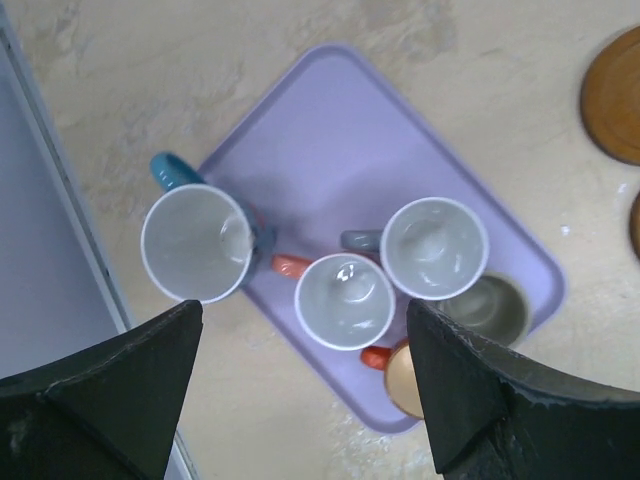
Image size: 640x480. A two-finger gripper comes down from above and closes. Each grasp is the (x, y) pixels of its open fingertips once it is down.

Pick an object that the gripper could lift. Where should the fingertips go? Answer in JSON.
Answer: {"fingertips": [[350, 211], [412, 308]]}

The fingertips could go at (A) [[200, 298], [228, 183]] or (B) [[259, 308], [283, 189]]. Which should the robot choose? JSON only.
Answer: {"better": "A", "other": "slips"}

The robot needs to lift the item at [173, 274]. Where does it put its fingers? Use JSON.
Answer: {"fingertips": [[205, 182], [223, 301]]}

